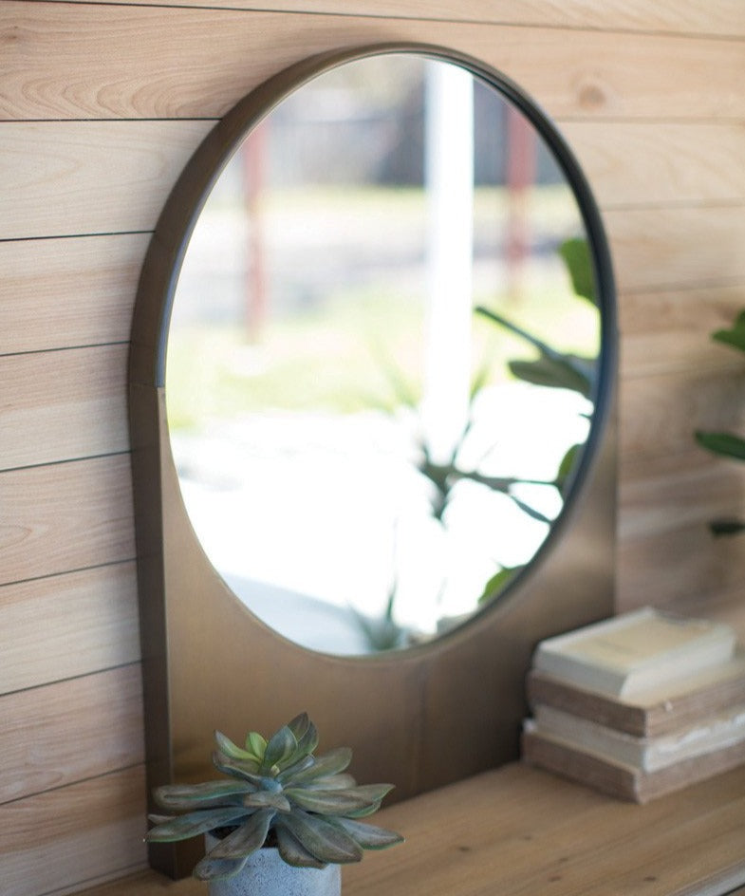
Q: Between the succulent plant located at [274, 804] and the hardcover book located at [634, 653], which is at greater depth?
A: The farther one is the hardcover book.
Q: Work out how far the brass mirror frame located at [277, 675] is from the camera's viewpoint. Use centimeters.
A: 134.9 centimeters or so.
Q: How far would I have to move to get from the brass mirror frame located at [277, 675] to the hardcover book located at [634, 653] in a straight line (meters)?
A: Somewhere around 0.302 meters.
